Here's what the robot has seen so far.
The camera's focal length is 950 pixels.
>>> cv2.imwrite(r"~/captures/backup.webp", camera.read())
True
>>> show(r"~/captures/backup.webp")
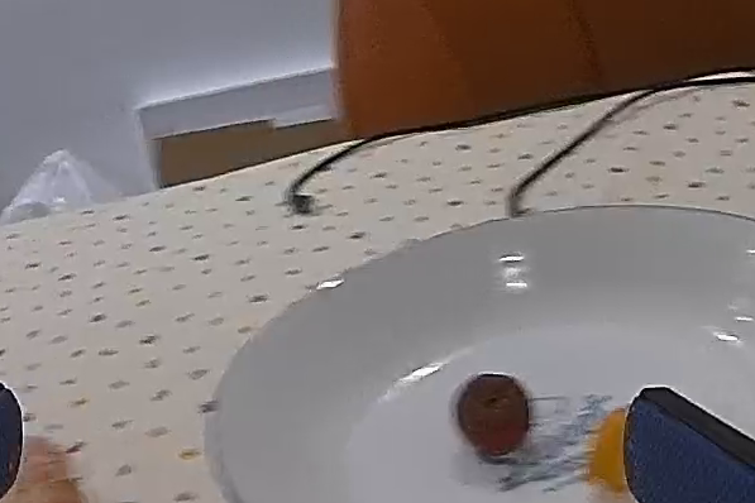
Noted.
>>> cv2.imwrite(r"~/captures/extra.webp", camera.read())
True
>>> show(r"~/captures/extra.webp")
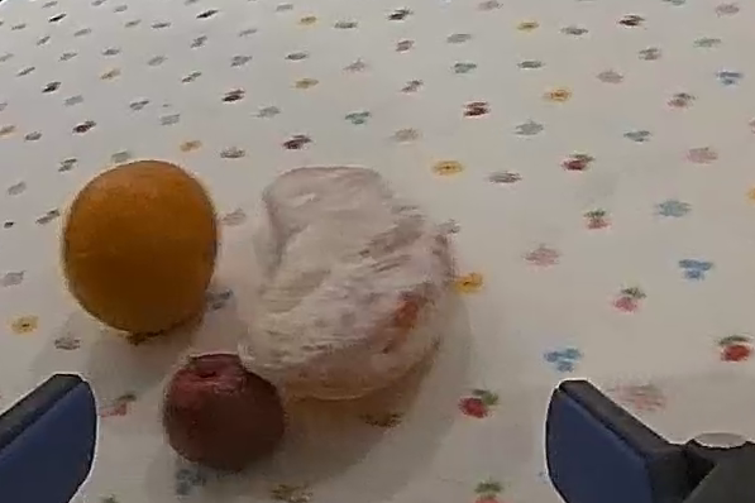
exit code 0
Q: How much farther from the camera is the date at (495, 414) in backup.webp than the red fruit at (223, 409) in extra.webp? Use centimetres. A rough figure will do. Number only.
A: 10
